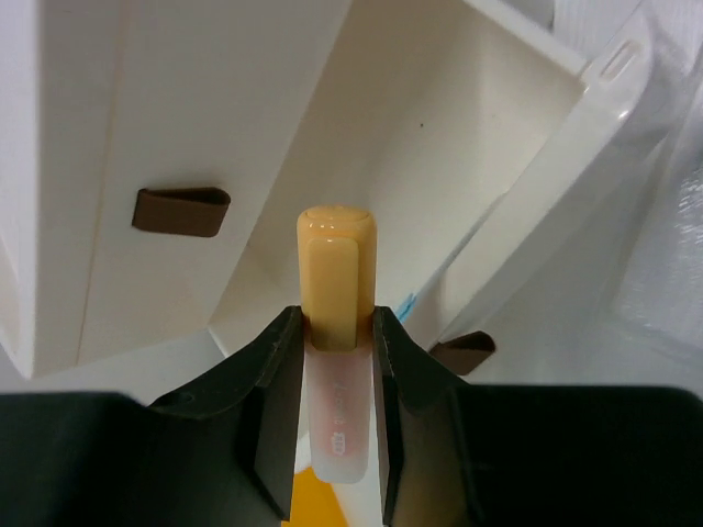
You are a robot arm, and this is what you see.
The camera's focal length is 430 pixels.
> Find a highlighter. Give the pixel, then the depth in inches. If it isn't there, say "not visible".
(335, 289), 5.0 inches
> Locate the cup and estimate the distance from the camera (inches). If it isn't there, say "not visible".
not visible
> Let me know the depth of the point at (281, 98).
6.7 inches
